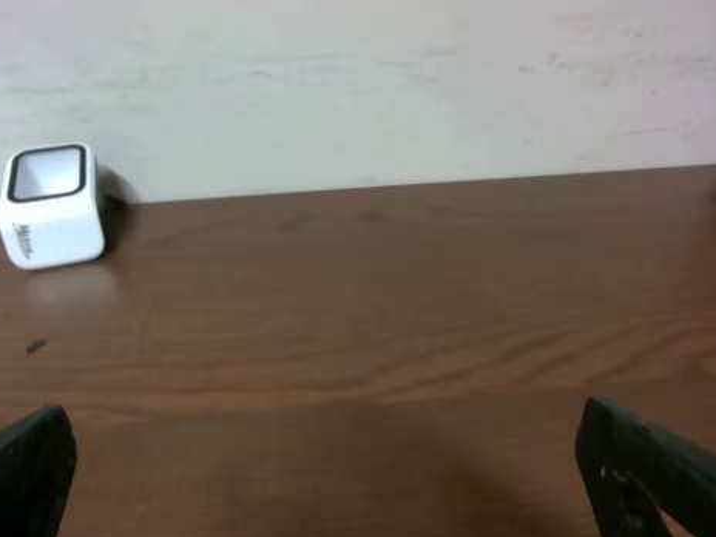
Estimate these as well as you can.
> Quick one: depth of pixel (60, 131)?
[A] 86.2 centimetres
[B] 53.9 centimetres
[B]
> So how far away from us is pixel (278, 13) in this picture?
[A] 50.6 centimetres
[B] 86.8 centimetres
[A]
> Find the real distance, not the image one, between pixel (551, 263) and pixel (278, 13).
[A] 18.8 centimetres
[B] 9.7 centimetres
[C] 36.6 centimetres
[C]
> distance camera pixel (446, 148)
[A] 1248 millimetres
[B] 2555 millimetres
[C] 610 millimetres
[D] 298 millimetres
[C]
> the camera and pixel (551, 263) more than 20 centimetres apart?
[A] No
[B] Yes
[B]
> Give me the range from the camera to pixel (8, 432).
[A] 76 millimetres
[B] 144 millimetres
[A]
